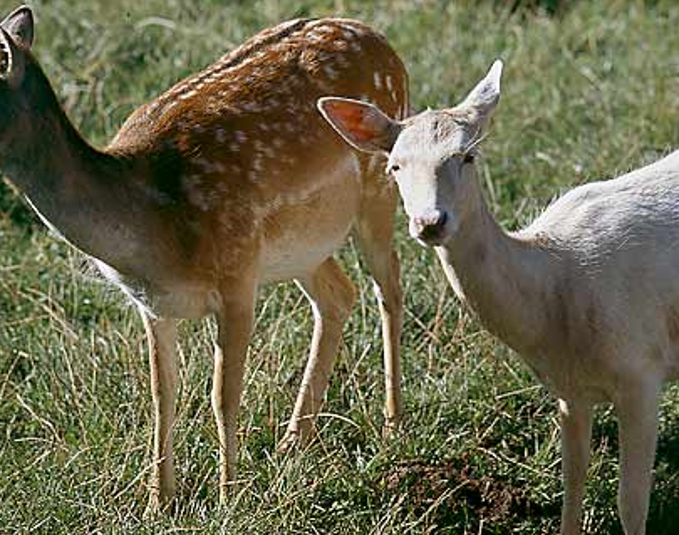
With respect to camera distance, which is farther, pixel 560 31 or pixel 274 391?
pixel 560 31

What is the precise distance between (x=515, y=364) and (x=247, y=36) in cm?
600

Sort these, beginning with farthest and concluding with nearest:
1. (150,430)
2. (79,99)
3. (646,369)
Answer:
(79,99)
(150,430)
(646,369)

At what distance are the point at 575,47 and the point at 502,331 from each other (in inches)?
317

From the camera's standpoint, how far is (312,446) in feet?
36.1

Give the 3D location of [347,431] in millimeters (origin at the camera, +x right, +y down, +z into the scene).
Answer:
(30, 587, 11456)

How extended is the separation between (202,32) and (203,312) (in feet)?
21.9

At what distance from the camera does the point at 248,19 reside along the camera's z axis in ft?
59.0

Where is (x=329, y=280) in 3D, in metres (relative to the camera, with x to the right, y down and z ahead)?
(-0.04, 0.05, 12.31)

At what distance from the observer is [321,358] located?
38.7 ft

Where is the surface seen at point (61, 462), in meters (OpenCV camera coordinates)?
(-0.95, 0.66, 10.91)

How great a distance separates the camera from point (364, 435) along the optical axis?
11.4m

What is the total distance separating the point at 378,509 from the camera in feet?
34.8

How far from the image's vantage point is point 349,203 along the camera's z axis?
11.8 m

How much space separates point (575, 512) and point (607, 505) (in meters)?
0.77

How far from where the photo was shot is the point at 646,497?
949cm

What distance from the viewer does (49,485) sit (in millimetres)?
10508

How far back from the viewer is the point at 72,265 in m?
13.4

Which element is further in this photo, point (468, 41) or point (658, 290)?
point (468, 41)

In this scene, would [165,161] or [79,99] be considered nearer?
[165,161]

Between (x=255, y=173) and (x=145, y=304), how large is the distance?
2.20 feet

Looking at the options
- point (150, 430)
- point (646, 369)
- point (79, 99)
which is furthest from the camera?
point (79, 99)

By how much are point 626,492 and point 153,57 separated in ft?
26.8
